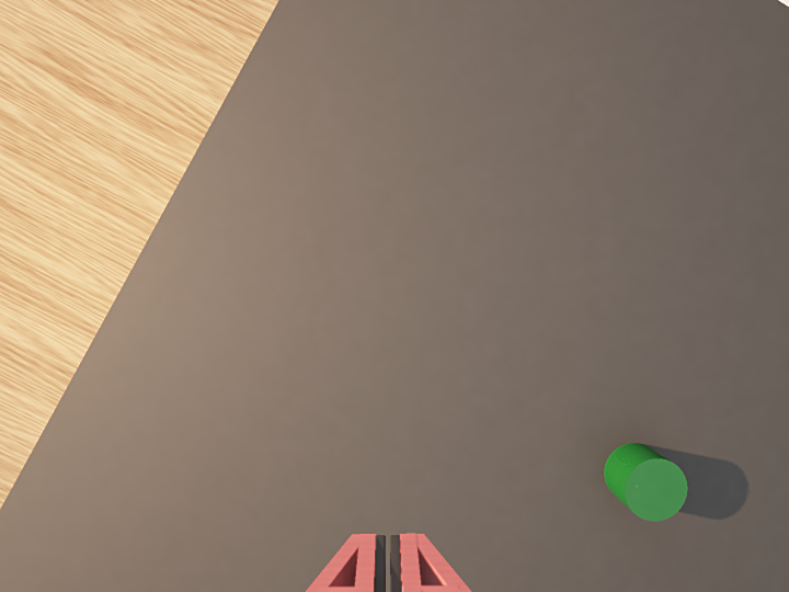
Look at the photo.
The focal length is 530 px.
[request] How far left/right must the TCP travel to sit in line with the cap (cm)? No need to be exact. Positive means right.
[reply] +9
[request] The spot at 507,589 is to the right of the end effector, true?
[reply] Yes.
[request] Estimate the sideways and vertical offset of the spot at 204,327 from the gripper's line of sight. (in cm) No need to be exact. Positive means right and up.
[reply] (-7, +2)
